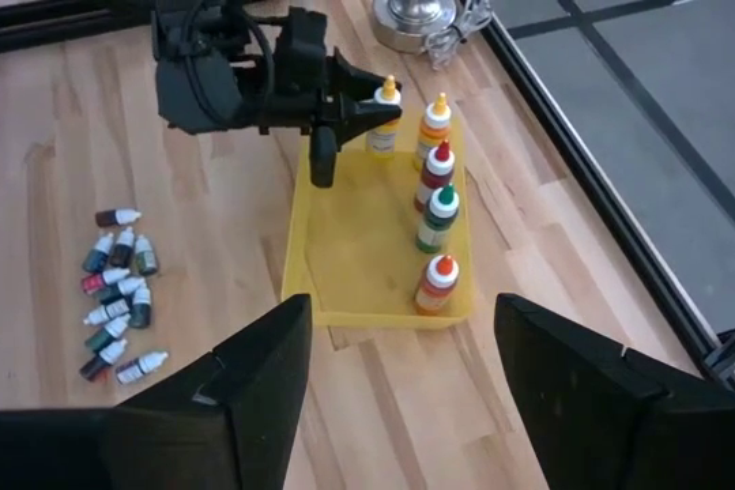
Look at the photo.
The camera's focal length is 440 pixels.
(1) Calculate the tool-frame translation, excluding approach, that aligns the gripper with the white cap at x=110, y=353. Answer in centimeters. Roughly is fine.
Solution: 27cm to the left, 20cm down
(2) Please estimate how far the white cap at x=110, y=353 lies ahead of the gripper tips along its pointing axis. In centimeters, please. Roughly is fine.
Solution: 28cm
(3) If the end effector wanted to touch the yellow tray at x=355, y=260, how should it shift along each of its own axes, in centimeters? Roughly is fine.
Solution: 3cm to the left, 14cm down, 37cm forward
